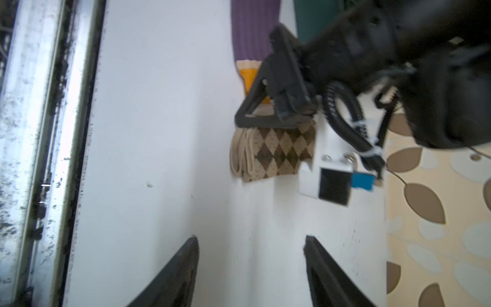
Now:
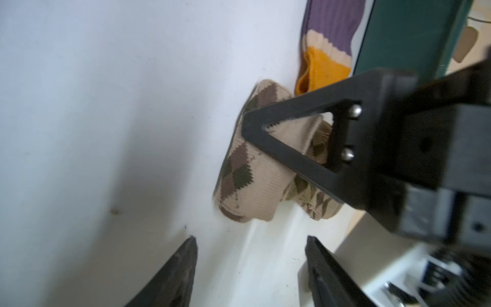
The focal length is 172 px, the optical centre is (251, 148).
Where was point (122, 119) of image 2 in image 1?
[142, 138]
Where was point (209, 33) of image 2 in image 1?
[174, 87]
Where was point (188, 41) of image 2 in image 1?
[164, 94]
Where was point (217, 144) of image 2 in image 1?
[198, 142]
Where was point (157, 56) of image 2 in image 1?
[152, 106]
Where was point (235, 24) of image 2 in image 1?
[187, 77]
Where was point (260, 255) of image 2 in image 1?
[268, 226]
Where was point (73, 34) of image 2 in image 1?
[118, 109]
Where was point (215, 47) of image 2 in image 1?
[180, 92]
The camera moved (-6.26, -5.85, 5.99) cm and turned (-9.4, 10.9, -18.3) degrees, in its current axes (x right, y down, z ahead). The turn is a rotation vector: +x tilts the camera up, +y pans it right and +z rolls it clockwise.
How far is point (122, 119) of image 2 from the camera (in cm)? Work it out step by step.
Match in image 1: (142, 138)
Lens distortion: small
With the camera's turn undone = (142, 138) rotated by (9.4, -10.9, 18.3) degrees = (99, 58)
Disparity in y = 58 - 119 = -61 px
Pixels from centre = 58 - 148 = -90 px
Depth = (focal length · move down - pixels from centre · move ahead) / disparity = (172 · (-5.85) - (-90) · 5.99) / (-61) = (-1006.2 - (-539.1)) / (-61) = -467.1 / (-61) = 7.7 cm
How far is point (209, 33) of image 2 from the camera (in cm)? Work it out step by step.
Match in image 1: (174, 87)
Lens distortion: small, but non-square pixels can throw off triangulation
Estimated depth ≈ 9.2 cm
